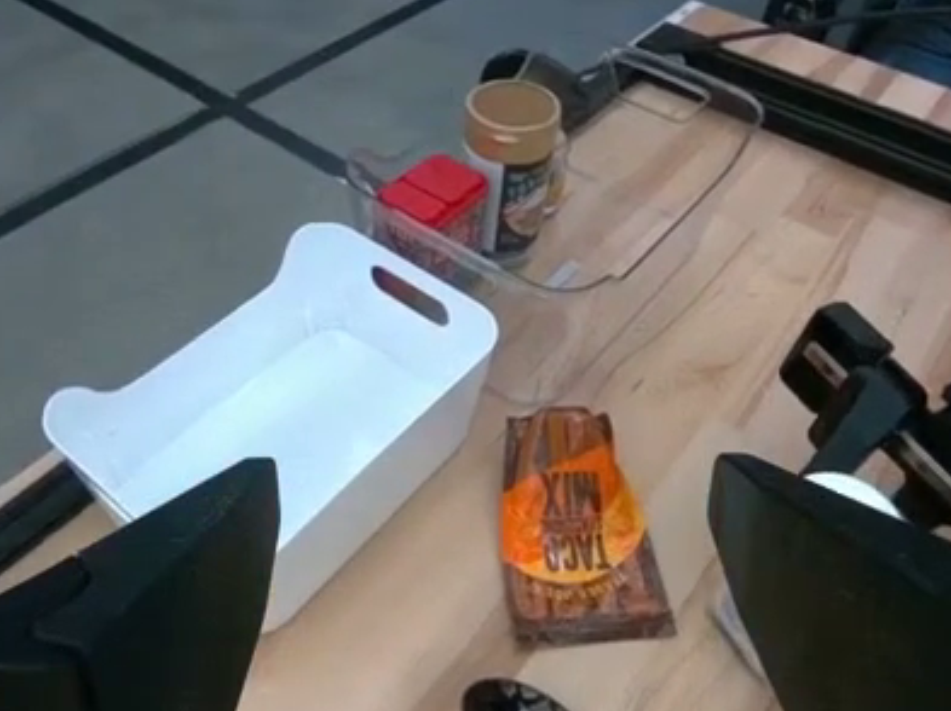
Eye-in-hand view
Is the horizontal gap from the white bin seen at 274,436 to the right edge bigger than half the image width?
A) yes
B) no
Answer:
A) yes
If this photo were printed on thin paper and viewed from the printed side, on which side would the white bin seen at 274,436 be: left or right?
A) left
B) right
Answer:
A) left
